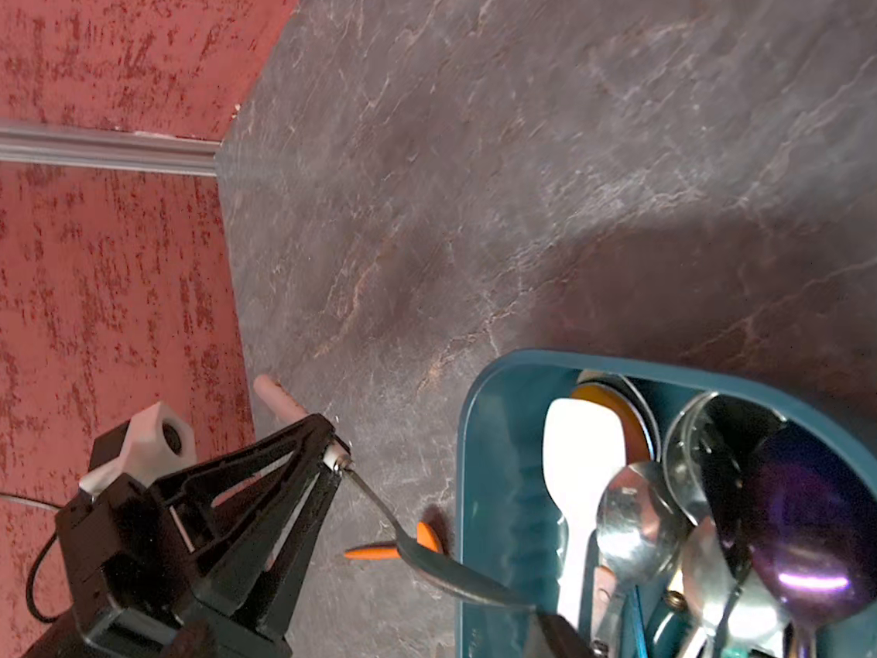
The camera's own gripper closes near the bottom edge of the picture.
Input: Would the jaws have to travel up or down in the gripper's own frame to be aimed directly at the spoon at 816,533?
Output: down
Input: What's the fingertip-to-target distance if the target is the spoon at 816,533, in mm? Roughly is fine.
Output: 146 mm
